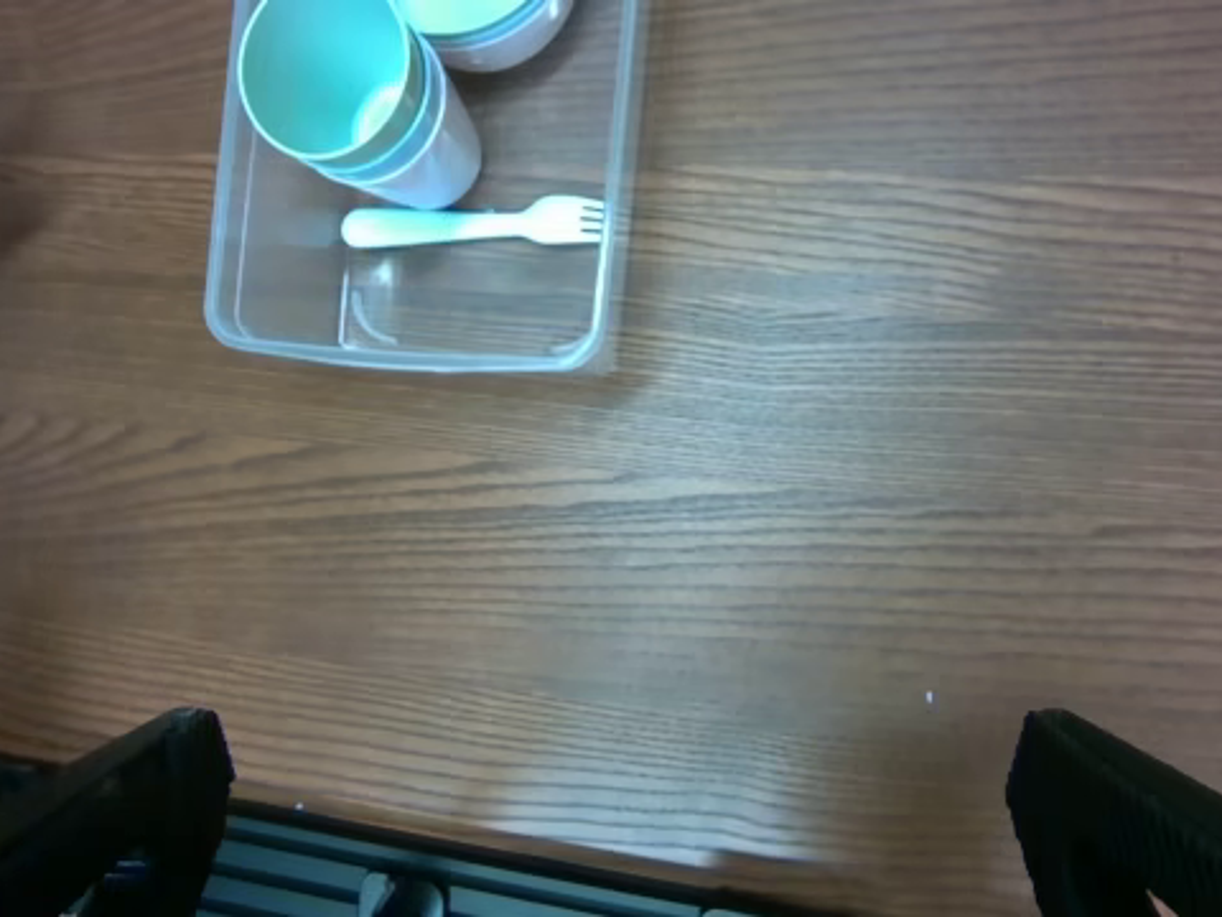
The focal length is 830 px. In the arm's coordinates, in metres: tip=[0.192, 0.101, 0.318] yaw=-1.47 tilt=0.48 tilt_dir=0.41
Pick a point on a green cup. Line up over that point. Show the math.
Green cup: pixel (327, 67)
Where the gripper would land: (712, 545)
Gap right in the image ≈ -0.169 m
Gap up in the image ≈ 0.216 m
Image right, in the arm's axes = (cos(yaw), sin(yaw)) = (cos(-1.47), sin(-1.47)) = (0.101, -0.995)
Image up, in the arm's axes = (-sin(yaw), cos(yaw)) = (0.995, 0.101)
Move = gap right × image right + gap up × image up = -0.169 × (0.101, -0.995) + 0.216 × (0.995, 0.101) = (0.198, 0.190) m
Target = tip + move = (0.192, 0.101) + (0.198, 0.190) = (0.390, 0.291) m
Length of the move = √(0.198² + 0.190²) = 0.274 m
Lined up before moving (within 0.02 m)? 0.274 ≥ 0.02, so no
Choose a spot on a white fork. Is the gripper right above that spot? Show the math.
White fork: pixel (566, 217)
Where the gripper would land: (712, 545)
Gap right in the image ≈ -0.076 m
Gap up in the image ≈ 0.167 m
Image right, in the arm's axes = (cos(yaw), sin(yaw)) = (cos(-1.47), sin(-1.47)) = (0.101, -0.995)
Image up, in the arm's axes = (-sin(yaw), cos(yaw)) = (0.995, 0.101)
Move = gap right × image right + gap up × image up = -0.076 × (0.101, -0.995) + 0.167 × (0.995, 0.101) = (0.158, 0.092) m
Target = tip + move = (0.192, 0.101) + (0.158, 0.092) = (0.350, 0.193) m
Length of the move = √(0.158² + 0.092²) = 0.183 m
Lined up (within 0.02 m)? 0.183 ≥ 0.02, so no
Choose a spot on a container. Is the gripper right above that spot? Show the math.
Container: pixel (487, 306)
Where the gripper would land: (712, 545)
Gap right in the image ≈ -0.122 m
Gap up in the image ≈ 0.126 m
Image right, in the arm's axes = (cos(yaw), sin(yaw)) = (cos(-1.47), sin(-1.47)) = (0.101, -0.995)
Image up, in the arm's axes = (-sin(yaw), cos(yaw)) = (0.995, 0.101)
Move = gap right × image right + gap up × image up = -0.122 × (0.101, -0.995) + 0.126 × (0.995, 0.101) = (0.113, 0.134) m
Target = tip + move = (0.192, 0.101) + (0.113, 0.134) = (0.305, 0.235) m
Length of the move = √(0.113² + 0.134²) = 0.175 m
Lined up (within 0.02 m)? 0.175 ≥ 0.02, so no
